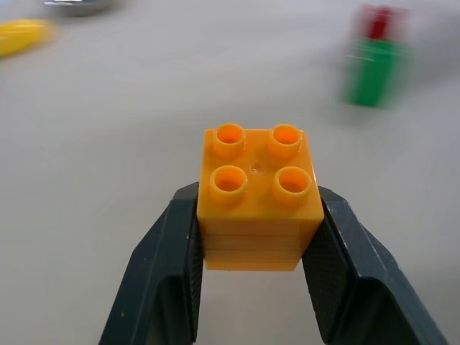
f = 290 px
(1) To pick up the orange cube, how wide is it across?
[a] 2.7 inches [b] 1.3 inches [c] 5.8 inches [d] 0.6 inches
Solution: [b]
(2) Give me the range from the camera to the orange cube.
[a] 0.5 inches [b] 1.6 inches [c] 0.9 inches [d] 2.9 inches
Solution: [d]
